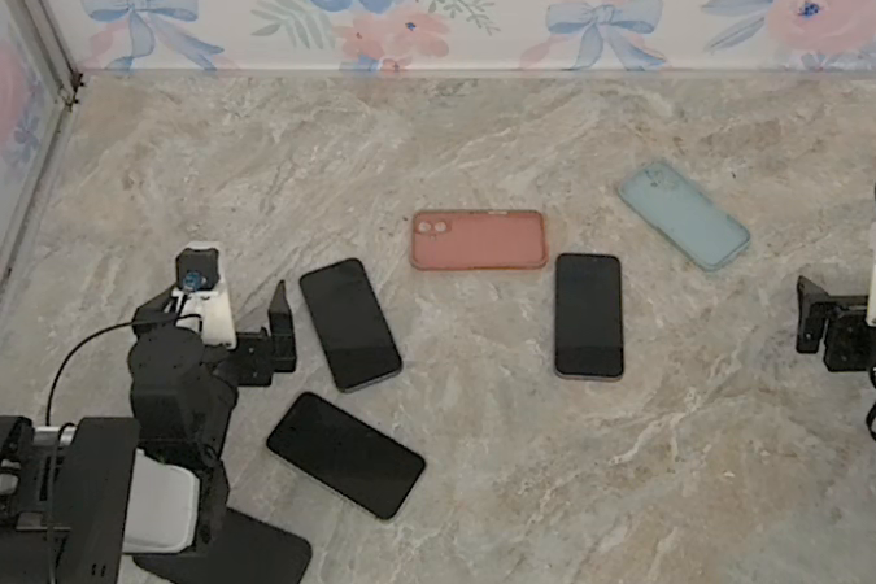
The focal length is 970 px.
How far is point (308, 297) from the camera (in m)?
1.024
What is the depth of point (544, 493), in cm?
89.8
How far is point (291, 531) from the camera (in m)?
0.874
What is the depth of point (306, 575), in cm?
85.3
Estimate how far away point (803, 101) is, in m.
1.215
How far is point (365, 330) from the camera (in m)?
0.998
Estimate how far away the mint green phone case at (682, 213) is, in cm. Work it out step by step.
Opposite edges: (627, 170), (738, 256)
Real size ≈ 15.9 cm
Size in the image = √((738 - 627)² + (256 - 170)²) = 140 px
Distance = focal length × real size / size in the image = 970 × 15.9 / 140 = 110.2 cm
